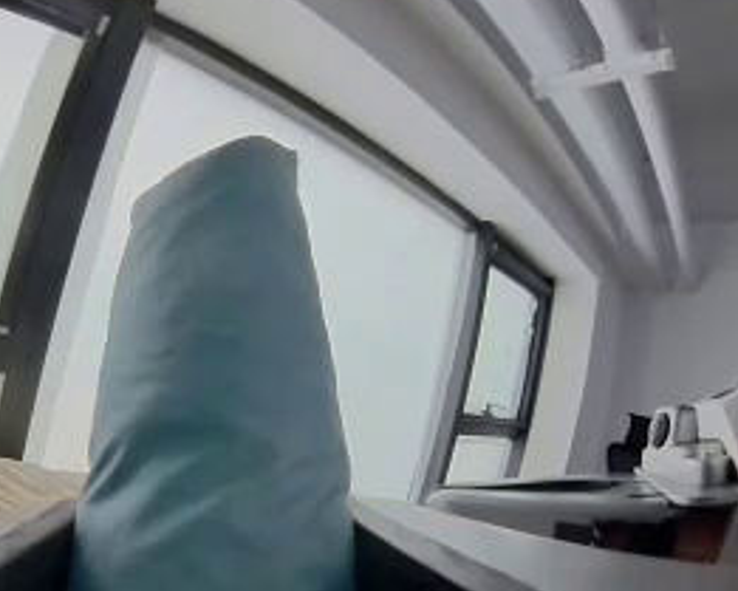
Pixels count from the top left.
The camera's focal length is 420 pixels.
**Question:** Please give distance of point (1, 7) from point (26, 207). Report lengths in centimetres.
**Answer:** 48.8

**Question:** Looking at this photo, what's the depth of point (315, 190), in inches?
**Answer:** 54.0

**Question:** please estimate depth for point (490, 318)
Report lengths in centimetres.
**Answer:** 228.1

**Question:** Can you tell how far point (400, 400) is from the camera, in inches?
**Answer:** 70.0

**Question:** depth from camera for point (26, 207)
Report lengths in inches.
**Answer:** 25.8

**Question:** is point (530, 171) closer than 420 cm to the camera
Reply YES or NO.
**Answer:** YES.

